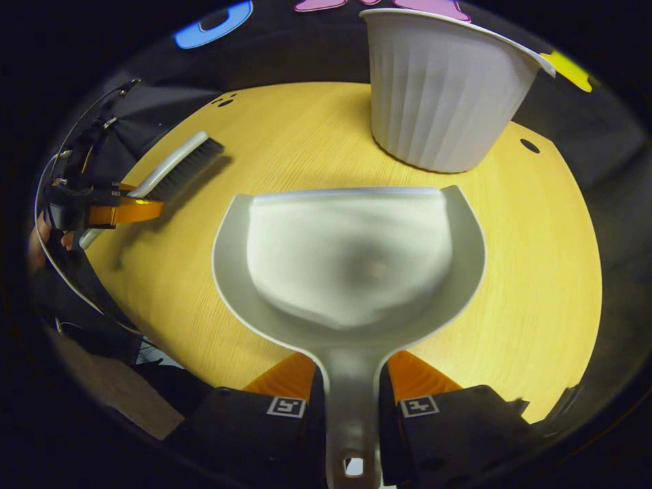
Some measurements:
the broom at (176,166) distance to camera: 8.7in
measured depth of the white dustpan at (350,265): 7.0in
point (472,225) z distance from camera: 5.7in
point-to-point distance point (240,291)–the broom at (176,166): 8.5in
the white dustpan at (350,265) distance from point (472,225): 4.3in
real distance point (358,405) to point (269,140): 16.1in
point (280,227) depth value: 7.7in
deeper of point (200,223) and point (240,291): point (200,223)
